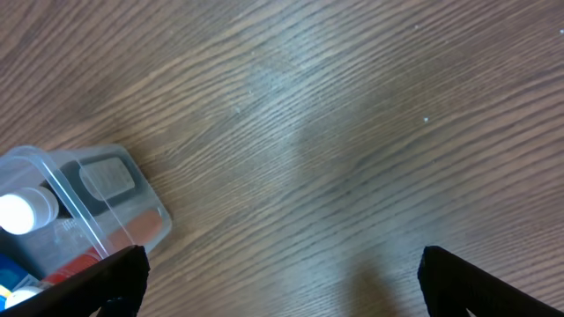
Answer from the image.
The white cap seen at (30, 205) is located 19.8 cm from the end effector's fingertips.
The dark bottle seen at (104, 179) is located 22.1 cm from the end effector's fingertips.
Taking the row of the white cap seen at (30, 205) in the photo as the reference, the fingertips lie below it.
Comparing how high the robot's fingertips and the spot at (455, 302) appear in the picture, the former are higher.
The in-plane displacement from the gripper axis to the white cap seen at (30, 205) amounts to 17.2 cm to the left and 4.0 cm down.
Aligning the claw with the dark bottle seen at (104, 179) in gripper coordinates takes 15.6 cm to the left and 5.1 cm down.
